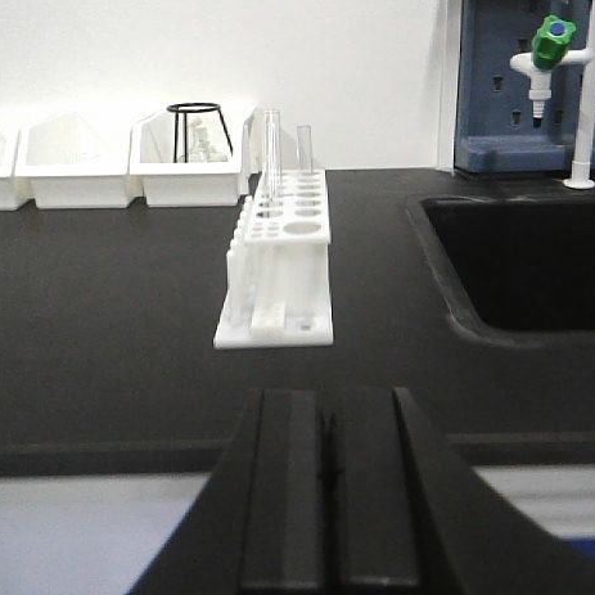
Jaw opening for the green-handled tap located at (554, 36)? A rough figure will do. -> 40 millimetres.
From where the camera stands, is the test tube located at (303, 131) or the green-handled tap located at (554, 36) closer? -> The green-handled tap.
